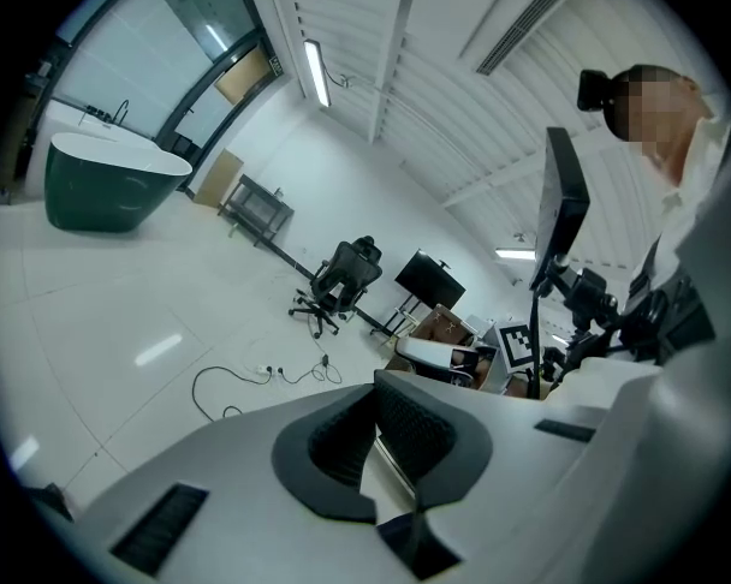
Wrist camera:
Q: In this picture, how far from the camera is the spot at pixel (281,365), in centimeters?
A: 122.4 centimeters.
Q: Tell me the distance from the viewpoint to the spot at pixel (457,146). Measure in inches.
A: 69.0 inches.
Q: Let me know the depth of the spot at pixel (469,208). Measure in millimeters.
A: 2761 millimeters.
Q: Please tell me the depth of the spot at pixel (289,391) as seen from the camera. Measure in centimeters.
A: 108.0 centimeters.
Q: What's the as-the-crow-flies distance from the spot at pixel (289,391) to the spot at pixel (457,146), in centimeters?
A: 310.0 centimeters.
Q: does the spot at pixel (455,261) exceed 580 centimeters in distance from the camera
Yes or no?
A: No.
